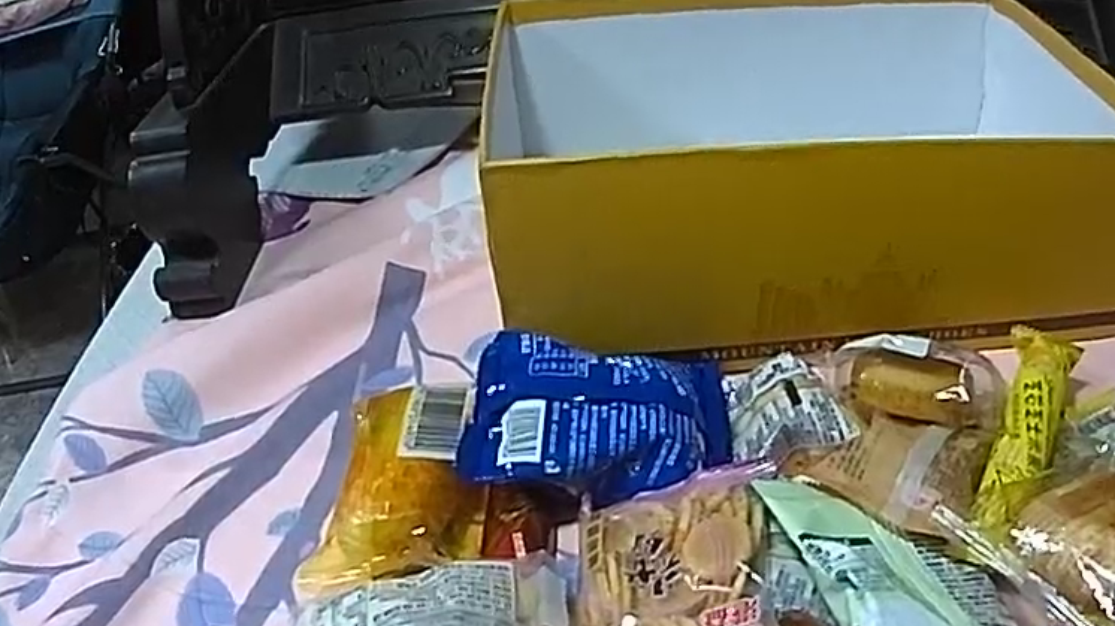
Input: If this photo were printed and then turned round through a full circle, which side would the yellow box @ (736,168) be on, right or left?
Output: Right
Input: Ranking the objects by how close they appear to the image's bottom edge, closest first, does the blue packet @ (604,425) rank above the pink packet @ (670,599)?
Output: No
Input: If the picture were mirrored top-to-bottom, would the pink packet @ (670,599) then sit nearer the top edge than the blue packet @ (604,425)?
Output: Yes
